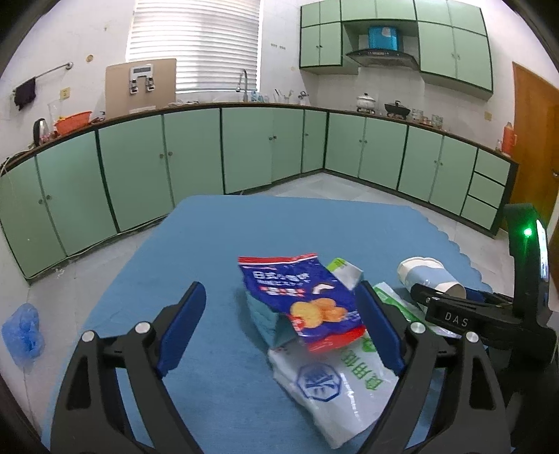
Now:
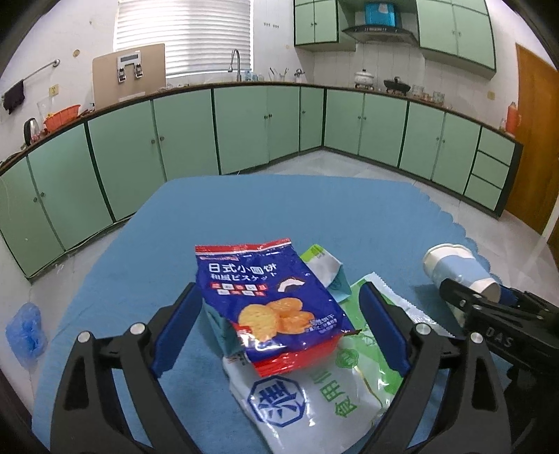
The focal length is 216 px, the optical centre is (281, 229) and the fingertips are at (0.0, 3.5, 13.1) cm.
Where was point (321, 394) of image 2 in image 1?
[353, 374]
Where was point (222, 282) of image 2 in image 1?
[268, 286]
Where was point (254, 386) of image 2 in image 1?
[299, 370]
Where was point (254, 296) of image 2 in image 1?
[297, 296]
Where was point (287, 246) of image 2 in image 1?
[314, 259]
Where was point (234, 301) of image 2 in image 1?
[283, 300]
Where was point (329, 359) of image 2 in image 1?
[357, 346]
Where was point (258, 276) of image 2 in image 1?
[295, 282]
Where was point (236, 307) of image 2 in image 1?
[286, 303]
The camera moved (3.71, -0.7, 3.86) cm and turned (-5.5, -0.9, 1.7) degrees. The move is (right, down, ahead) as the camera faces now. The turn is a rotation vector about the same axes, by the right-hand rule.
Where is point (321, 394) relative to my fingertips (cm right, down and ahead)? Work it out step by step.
Same point in image 1: (353, 374)
Lens distortion: too large to triangulate
Depth ≈ 10.9 cm
Right of the camera ≈ 2.6 cm
Down from the camera ≈ 10.8 cm
Offset = (right, down, depth) - fingertips = (2.6, 10.8, 10.9) - (0.0, 3.5, 13.1) = (2.6, 7.3, -2.2) cm
Between the fingers? no
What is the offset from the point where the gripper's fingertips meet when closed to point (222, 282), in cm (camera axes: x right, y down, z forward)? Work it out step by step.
Same point in image 1: (268, 286)
Lens distortion: small
Corrected for the turn = (268, 286) rotated by (5.5, 0.9, -1.7) degrees = (273, 265)
Disparity in x = 273 - 222 = 51 px
Pixels from centre = 273 - 281 = -8 px
Depth = (focal length · move right - pixels from centre · move ahead) / disparity = (216 · 3.71 - (-8) · 3.86) / 51 = (801.36 - (-30.88)) / 51 = 832.24 / 51 = 16.3 cm
Right of the camera ≈ -4.7 cm
Down from the camera ≈ 4.2 cm
Offset = (right, down, depth) - fingertips = (-4.7, 4.2, 16.3) - (0.0, 3.5, 13.1) = (-4.7, 0.7, 3.2) cm
Between the fingers? no
